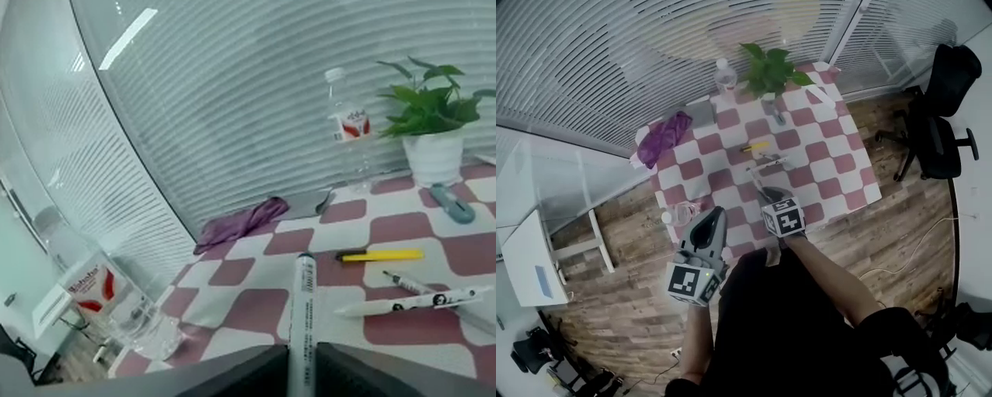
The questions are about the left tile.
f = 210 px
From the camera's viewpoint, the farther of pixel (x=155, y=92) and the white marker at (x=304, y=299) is pixel (x=155, y=92).
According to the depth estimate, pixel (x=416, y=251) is 174 mm from the camera.
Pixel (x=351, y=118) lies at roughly 311 mm from the camera.
